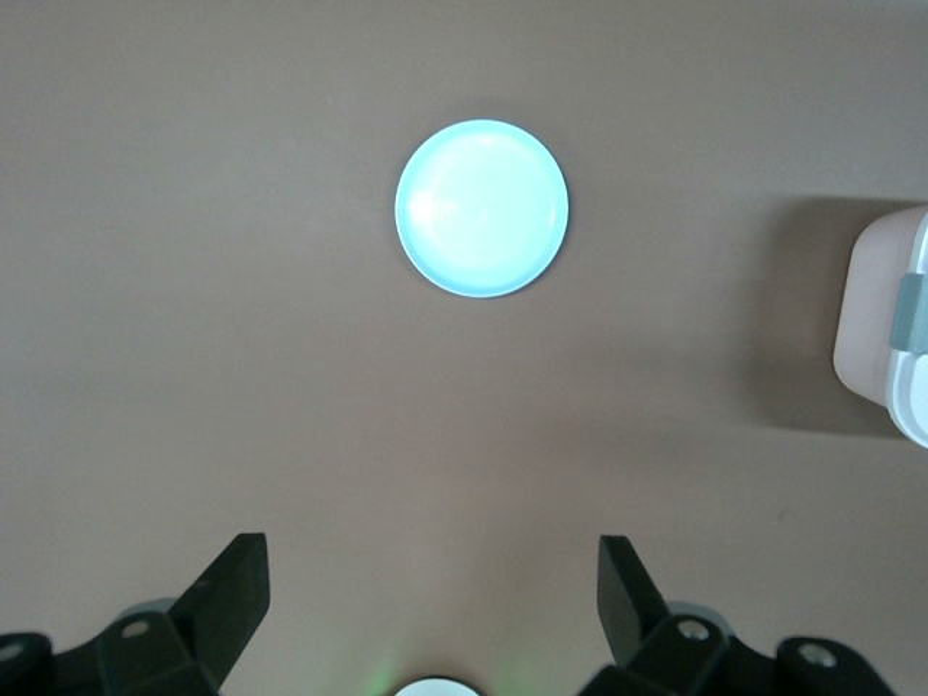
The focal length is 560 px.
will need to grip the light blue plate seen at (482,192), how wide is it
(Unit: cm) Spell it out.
Eighteen centimetres.
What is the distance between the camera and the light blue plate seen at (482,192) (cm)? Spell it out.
Sixty-one centimetres.
